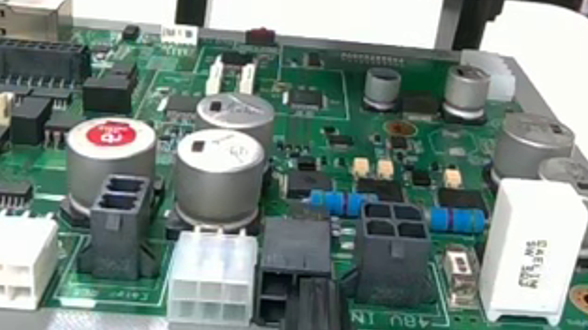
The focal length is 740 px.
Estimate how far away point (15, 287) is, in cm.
12.9
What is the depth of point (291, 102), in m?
0.223
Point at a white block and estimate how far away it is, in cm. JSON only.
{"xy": [532, 250], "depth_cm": 13.4}
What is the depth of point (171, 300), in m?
0.129
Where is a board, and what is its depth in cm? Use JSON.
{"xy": [339, 83], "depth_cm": 23.8}
